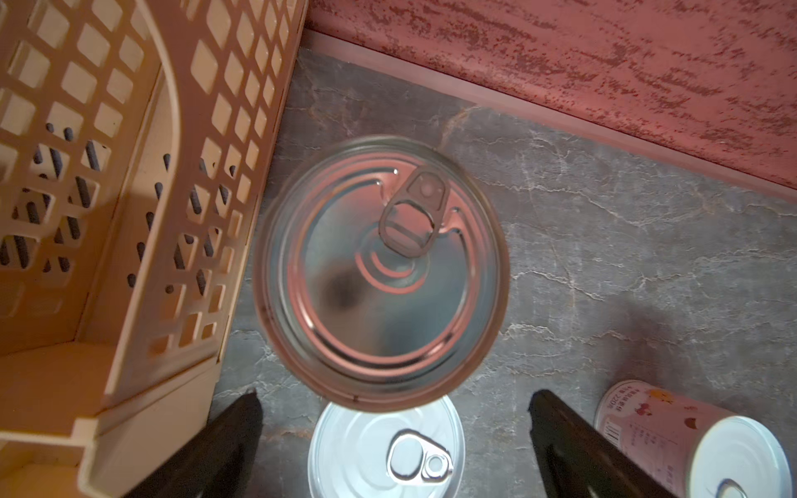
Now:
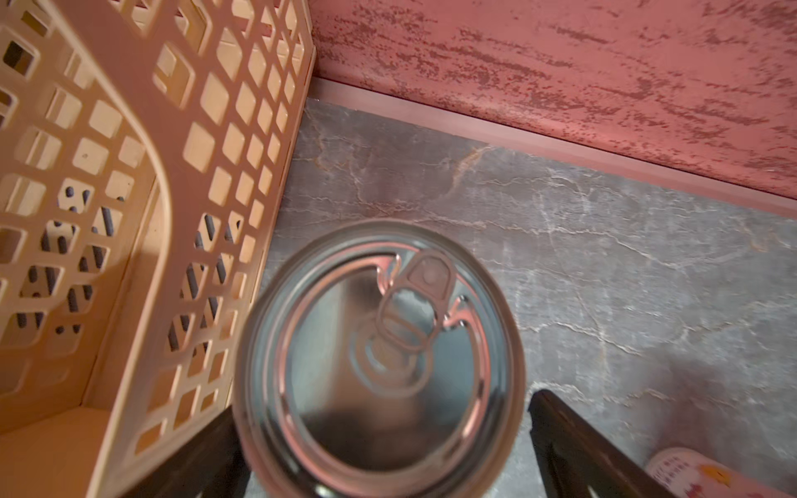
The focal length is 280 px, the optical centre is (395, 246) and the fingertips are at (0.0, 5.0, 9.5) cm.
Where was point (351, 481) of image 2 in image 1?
[357, 362]
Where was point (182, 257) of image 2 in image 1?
[188, 174]
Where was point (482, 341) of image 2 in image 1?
[473, 246]
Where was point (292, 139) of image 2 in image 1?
[286, 86]
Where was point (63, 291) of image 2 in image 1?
[55, 220]
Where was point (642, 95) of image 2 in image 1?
[617, 61]
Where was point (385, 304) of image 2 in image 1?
[387, 214]
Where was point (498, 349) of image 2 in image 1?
[487, 254]
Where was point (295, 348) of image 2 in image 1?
[307, 248]
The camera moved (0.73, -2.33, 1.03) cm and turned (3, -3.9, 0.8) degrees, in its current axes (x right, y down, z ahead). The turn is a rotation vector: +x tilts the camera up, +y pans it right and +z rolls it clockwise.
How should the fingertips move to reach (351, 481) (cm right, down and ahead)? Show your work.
Match in image 1: (357, 362)
Lens distortion: small
Without the rotation = (357, 362) rotated by (-3, 3.9, -0.8) degrees = (377, 379)
Disparity in y = 379 - 481 = -102 px
Pixels from centre = 379 - 246 = 133 px
Depth = (focal length * move down - pixels from centre * move ahead) / disparity = (280 * (-2.33) - 133 * 1.03) / (-102) = (-652.4 - 136.99) / (-102) = -789.39 / (-102) = 7.7 cm
Right of the camera ~ -1.2 cm
Down from the camera ~ 6.1 cm
Offset = (right, down, depth) - fingertips = (-1.2, 6.1, 7.7) - (0.0, 5.0, 9.5) = (-1.2, 1.1, -1.8) cm
Between the fingers? yes
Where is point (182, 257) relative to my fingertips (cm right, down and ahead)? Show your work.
Match in image 1: (188, 174)
Lens distortion: small, but non-square pixels can throw off triangulation
Depth ~ 11.0 cm
Right of the camera = (x - centre x) * depth / focal length = (182 - 395) * 11.0 / 280 = -8.4 cm
Down from the camera = (y - centre y) * depth / focal length = (257 - 246) * 11.0 / 280 = 0.4 cm
Offset = (right, down, depth) - fingertips = (-8.4, 0.4, 11.0) - (0.0, 5.0, 9.5) = (-8.4, -4.6, 1.5) cm
Between the fingers? no
